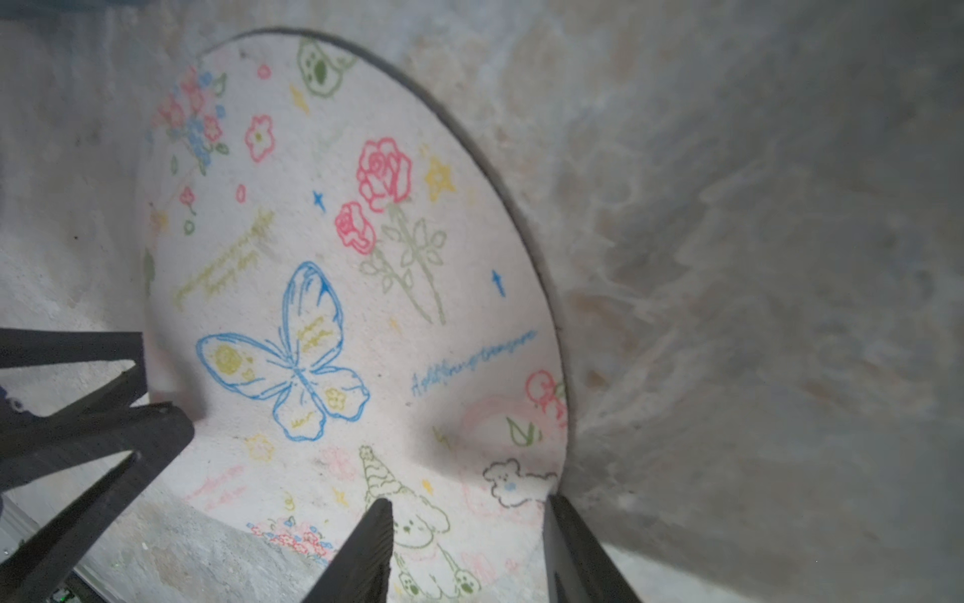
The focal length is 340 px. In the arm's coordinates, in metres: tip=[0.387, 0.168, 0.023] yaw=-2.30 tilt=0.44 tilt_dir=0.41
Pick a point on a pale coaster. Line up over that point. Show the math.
Pale coaster: pixel (353, 329)
Spot straight below the gripper: (483, 484)
Offset right in the image ≈ -0.042 m
Offset up in the image ≈ 0.041 m
Image right, in the arm's axes = (cos(yaw), sin(yaw)) = (cos(-2.30), sin(-2.30)) = (-0.666, -0.746)
Image up, in the arm's axes = (-sin(yaw), cos(yaw)) = (0.746, -0.666)
Move = offset right · image right + offset up · image up = -0.042 · (-0.666, -0.746) + 0.041 · (0.746, -0.666) = (0.059, 0.004) m
Goal = tip + move = (0.387, 0.168) + (0.059, 0.004) = (0.446, 0.172) m
Distance to move = √(0.059² + 0.004²) = 0.059 m
Already lined up (within 0.02 m)? 0.059 ≥ 0.02, so no
